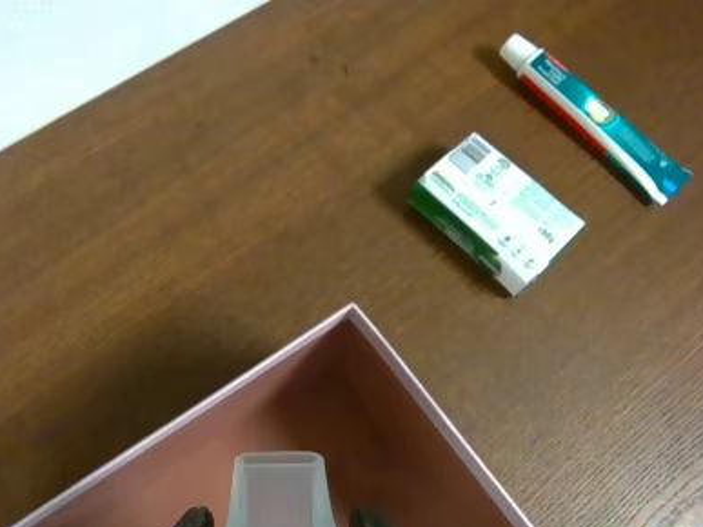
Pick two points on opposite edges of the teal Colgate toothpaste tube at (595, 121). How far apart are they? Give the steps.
True size ≈ 14.7 cm
Edge pixels: (503, 44), (677, 191)
Apparent size = sqrt((677 - 503)^2 + (191 - 44)^2) = 228 px
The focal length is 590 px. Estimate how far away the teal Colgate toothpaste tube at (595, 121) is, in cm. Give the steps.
Distance from the camera = focal length * true size / apparent size = 590 * 14.7 / 228 = 38.0 cm
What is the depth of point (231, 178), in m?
0.369
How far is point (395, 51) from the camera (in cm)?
41.0
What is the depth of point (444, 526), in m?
0.293
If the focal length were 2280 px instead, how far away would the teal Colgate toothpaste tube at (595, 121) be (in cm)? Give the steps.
Distance from the camera = focal length * true size / apparent size = 2280 * 14.7 / 228 = 147.0 cm
